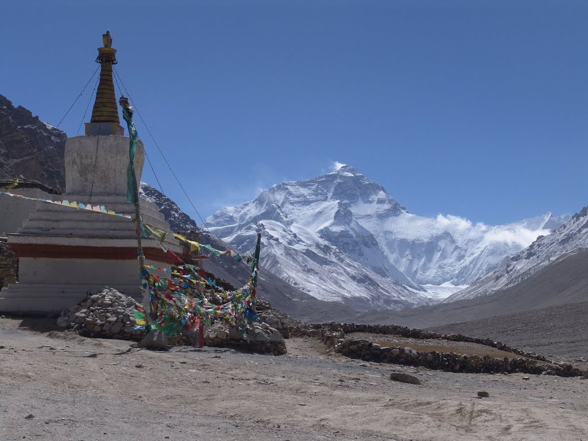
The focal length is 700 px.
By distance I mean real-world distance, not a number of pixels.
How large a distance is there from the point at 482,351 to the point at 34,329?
419 inches

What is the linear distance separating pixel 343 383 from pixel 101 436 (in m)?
4.81

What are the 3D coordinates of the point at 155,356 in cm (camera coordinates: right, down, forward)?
(-225, 220, 1138)

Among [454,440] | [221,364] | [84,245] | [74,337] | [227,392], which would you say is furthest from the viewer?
[84,245]

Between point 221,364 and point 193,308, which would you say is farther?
point 193,308

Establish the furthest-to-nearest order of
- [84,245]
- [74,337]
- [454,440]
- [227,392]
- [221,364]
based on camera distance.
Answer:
[84,245] > [74,337] > [221,364] > [227,392] > [454,440]

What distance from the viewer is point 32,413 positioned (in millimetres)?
6762

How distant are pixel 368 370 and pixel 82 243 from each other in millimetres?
8075

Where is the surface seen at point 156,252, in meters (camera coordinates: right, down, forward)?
(-3.48, 0.82, 17.75)

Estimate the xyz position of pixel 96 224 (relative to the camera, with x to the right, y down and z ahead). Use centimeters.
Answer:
(-487, 9, 1734)

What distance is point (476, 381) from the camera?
12.9 meters

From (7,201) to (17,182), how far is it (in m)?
0.92

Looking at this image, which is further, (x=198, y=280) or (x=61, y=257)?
(x=61, y=257)

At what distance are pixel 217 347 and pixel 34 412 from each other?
7.16 m

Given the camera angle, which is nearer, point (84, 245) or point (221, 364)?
point (221, 364)

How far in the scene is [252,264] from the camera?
15.4m

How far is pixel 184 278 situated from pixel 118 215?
305 centimetres

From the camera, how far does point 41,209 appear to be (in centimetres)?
1770

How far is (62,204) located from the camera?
616 inches

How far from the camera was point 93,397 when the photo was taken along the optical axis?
7.90 metres

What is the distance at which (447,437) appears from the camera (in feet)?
22.9

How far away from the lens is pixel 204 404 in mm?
8141

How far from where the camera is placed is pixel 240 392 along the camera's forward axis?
350 inches
